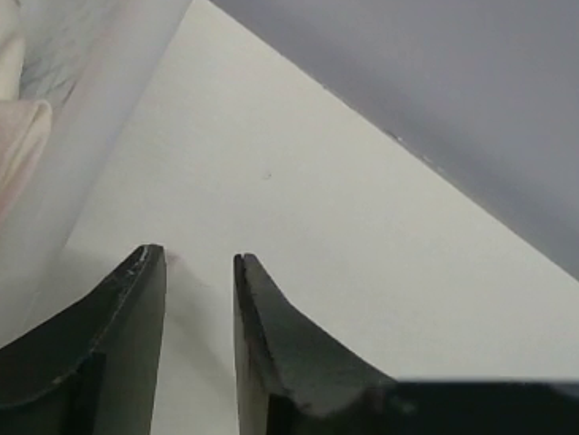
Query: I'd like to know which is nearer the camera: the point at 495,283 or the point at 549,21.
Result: The point at 549,21.
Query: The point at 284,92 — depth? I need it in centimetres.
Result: 28.4 cm.
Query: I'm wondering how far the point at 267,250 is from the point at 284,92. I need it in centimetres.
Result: 7.3 cm.
